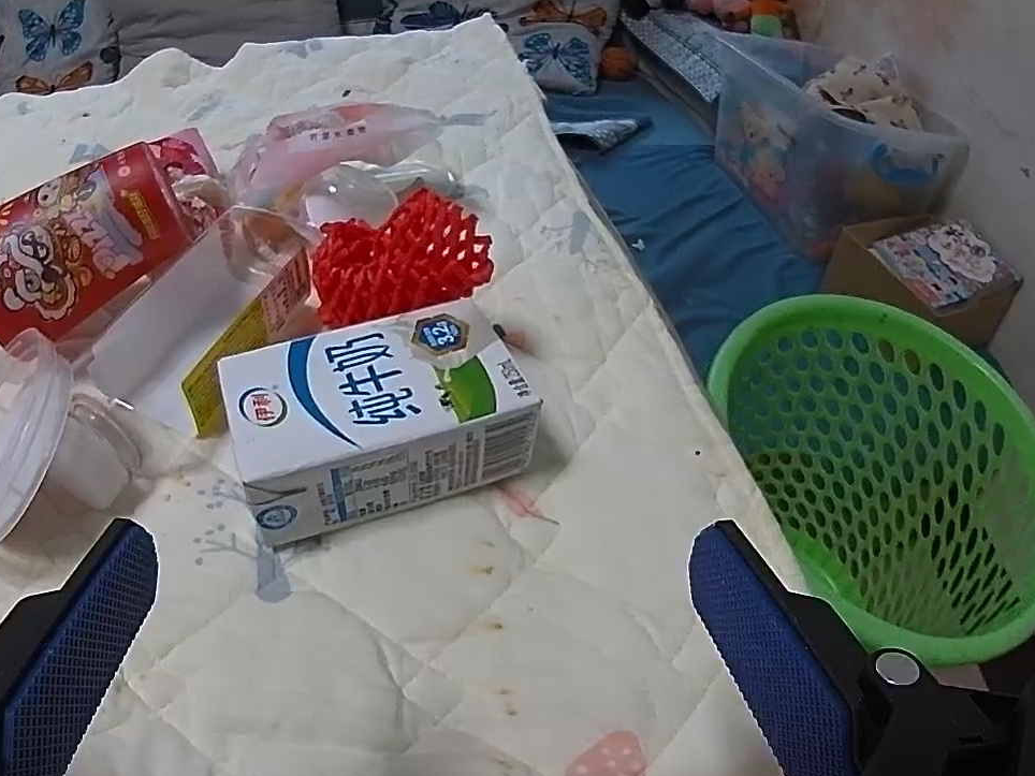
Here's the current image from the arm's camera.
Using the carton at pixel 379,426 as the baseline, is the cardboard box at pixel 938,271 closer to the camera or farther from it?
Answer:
Farther
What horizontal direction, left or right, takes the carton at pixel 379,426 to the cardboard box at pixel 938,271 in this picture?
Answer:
Right
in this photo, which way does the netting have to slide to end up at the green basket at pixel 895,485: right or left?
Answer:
Right
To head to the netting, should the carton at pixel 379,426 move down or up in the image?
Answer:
Up
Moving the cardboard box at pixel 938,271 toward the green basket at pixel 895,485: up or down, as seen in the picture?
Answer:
Down
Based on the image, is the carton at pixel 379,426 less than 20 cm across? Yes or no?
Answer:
Yes
